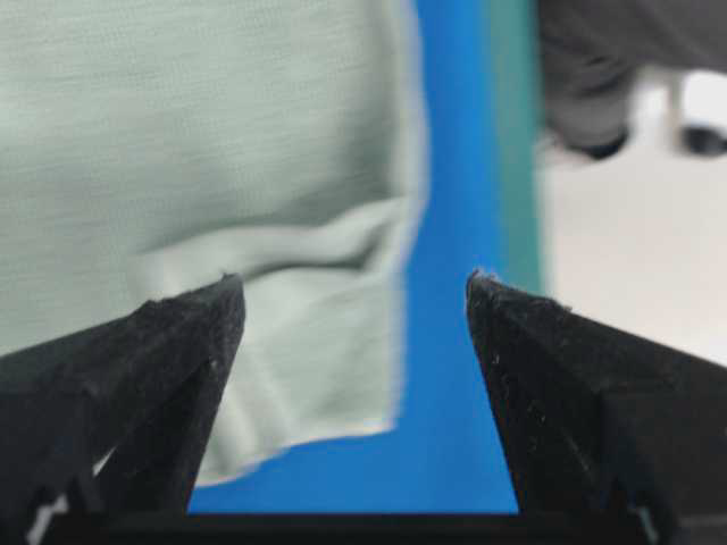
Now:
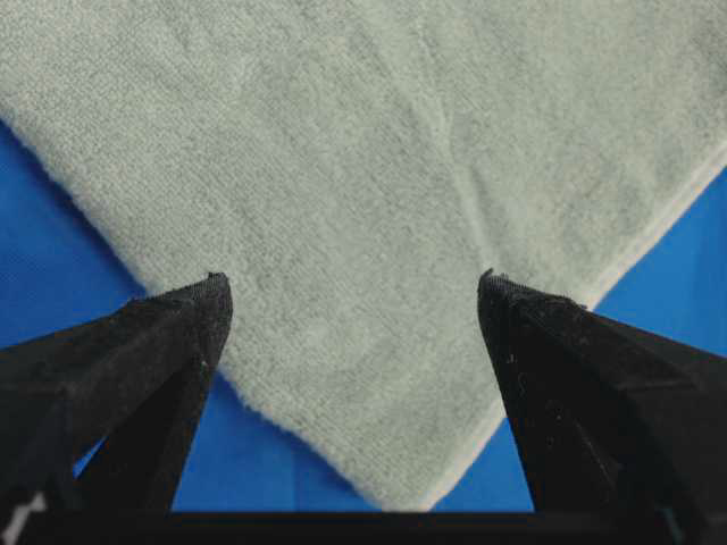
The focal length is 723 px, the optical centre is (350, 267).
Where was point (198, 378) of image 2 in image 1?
on the gripper
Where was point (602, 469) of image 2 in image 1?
on the gripper
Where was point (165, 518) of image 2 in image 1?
on the gripper
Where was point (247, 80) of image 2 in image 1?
out of view
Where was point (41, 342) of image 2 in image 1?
on the gripper
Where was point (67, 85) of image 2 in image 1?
out of view
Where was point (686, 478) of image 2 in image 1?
on the gripper
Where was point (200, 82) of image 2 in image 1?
out of view
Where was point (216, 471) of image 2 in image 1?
out of view
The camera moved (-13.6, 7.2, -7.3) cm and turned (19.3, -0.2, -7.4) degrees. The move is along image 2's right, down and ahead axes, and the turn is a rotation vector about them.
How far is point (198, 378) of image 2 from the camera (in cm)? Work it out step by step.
Same point in image 1: it moves with the camera, so can't triangulate
Estimated depth ~ 14.4 cm
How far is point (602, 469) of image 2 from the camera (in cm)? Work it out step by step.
Same point in image 1: it moves with the camera, so can't triangulate
Estimated depth ~ 12.5 cm
